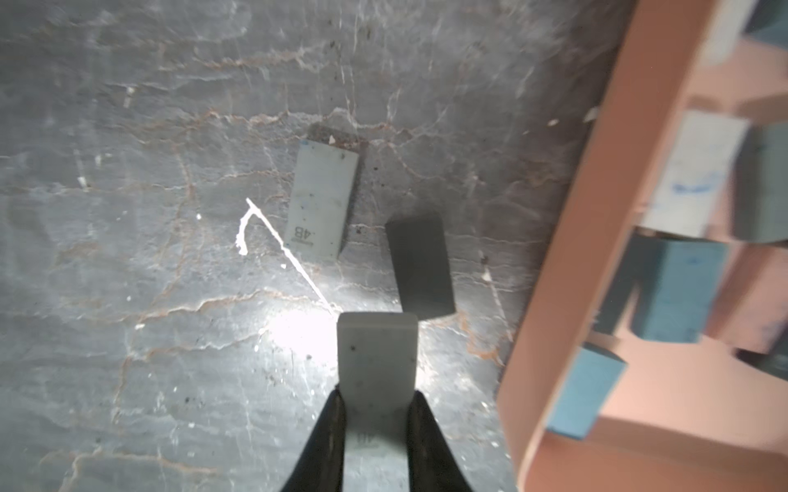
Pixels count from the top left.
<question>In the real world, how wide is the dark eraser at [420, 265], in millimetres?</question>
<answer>26 mm</answer>
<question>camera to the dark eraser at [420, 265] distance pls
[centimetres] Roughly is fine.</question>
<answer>13 cm</answer>
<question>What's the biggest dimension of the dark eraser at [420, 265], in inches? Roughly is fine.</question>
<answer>2 in</answer>
